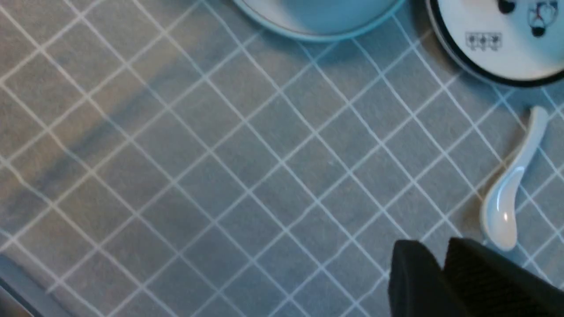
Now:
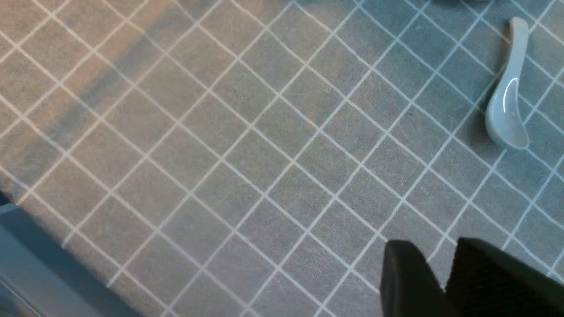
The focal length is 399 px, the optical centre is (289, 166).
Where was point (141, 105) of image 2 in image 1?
[136, 160]
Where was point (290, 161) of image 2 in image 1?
[283, 229]
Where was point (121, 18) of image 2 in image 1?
[121, 61]
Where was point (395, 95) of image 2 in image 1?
[398, 173]
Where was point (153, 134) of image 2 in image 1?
[146, 193]
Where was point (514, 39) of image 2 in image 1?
[531, 129]
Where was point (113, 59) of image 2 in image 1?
[109, 110]
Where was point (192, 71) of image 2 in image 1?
[194, 128]
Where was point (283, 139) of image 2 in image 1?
[279, 208]
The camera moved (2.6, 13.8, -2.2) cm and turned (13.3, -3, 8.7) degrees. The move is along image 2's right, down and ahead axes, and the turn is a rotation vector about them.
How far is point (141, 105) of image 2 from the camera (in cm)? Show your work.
Match in image 1: (136, 160)
Lens distortion: small
With the camera's turn undone = (136, 160) rotated by (-13.3, 3, -8.7) degrees = (163, 275)
Shift in y = 275 - 105 = 170 px
Pixels from centre = 275 - 166 = 109 px
Depth = (focal length × move down - pixels from centre × move ahead) / shift = (399 × 13.8 - 109 × (-2.2)) / 170 = (5506.2 - (-239.8)) / 170 = 5746 / 170 = 33.8 cm
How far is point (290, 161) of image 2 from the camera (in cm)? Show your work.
Match in image 1: (283, 229)
Lens distortion: small
With the camera's turn undone = (283, 229) rotated by (-13.3, 3, -8.7) degrees = (322, 328)
Shift in y = 328 - 161 = 167 px
Pixels from centre = 328 - 166 = 162 px
Depth = (focal length × move down - pixels from centre × move ahead) / shift = (399 × 13.8 - 162 × (-2.2)) / 167 = (5506.2 - (-356.4)) / 167 = 5862.6 / 167 = 35.1 cm
